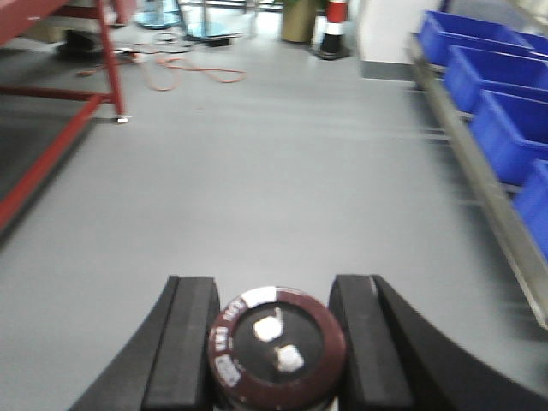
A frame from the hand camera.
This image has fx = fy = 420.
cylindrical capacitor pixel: [276, 347]
